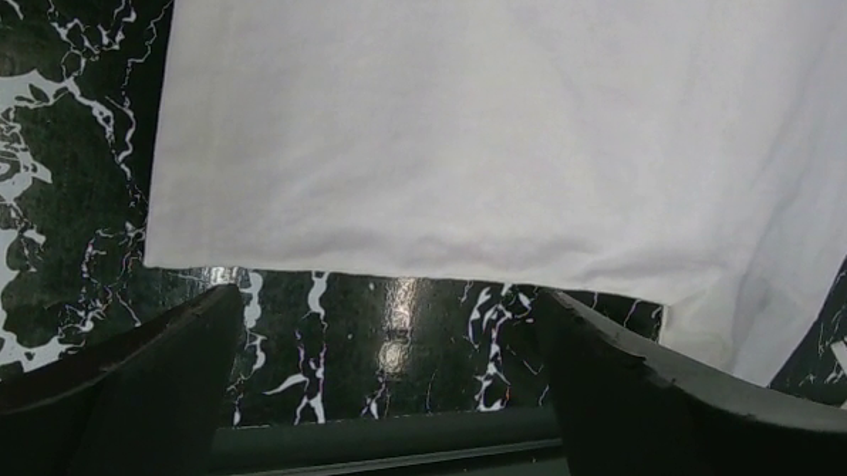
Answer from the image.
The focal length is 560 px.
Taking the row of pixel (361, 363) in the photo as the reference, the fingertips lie above it.
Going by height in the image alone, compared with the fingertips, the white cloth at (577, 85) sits higher.
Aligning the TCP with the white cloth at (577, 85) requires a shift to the right.
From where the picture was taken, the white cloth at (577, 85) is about 328mm away.
